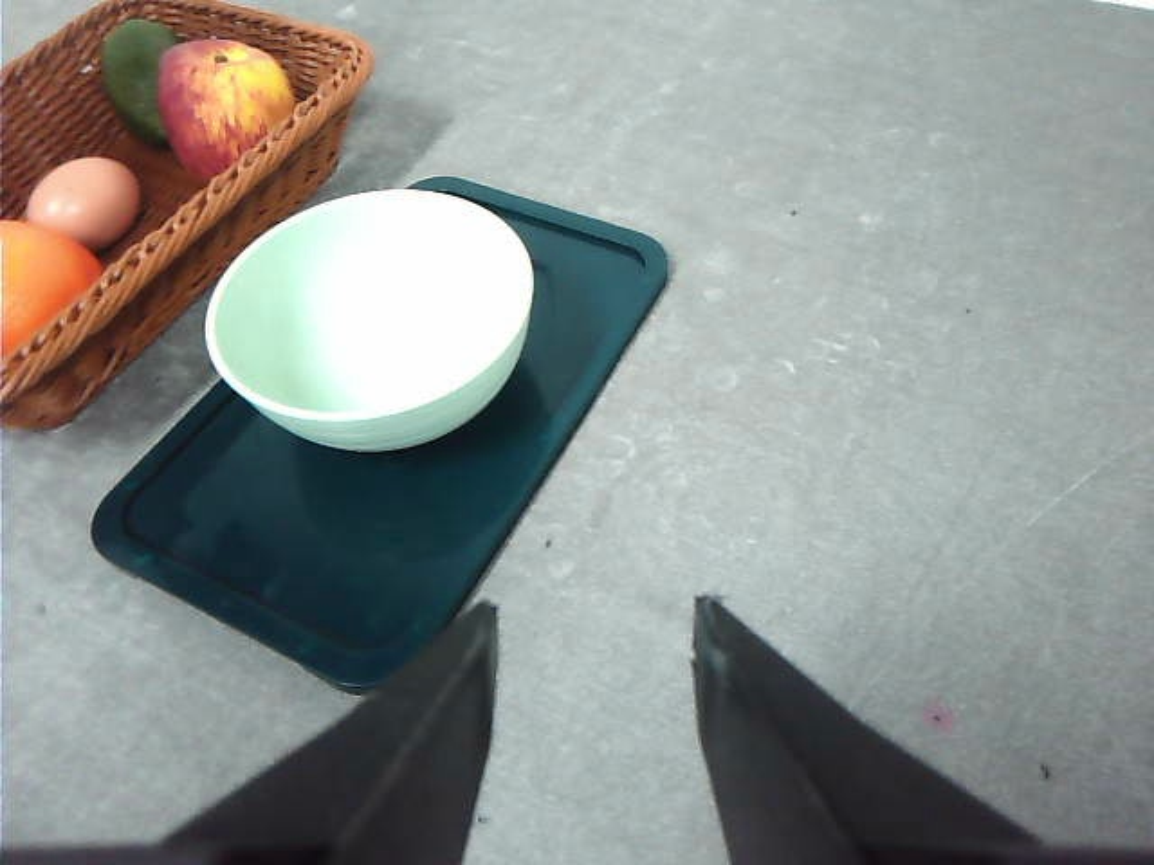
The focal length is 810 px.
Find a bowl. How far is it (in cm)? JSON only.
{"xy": [374, 316], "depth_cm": 38.7}
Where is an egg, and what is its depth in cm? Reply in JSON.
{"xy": [83, 200], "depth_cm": 41.3}
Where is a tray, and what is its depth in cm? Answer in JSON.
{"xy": [363, 543], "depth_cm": 33.9}
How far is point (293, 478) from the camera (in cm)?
36.0
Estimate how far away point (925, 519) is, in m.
0.339
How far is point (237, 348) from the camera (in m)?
0.335
